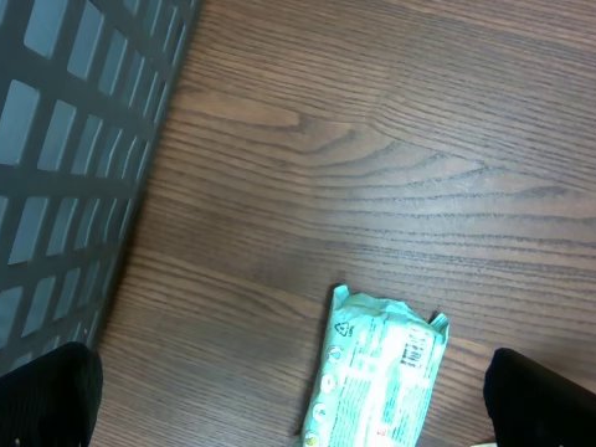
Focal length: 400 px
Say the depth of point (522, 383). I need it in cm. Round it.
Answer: 8 cm
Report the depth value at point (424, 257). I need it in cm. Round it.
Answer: 28 cm
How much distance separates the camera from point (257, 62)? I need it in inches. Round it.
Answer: 11 in
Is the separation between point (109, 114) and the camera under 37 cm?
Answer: yep
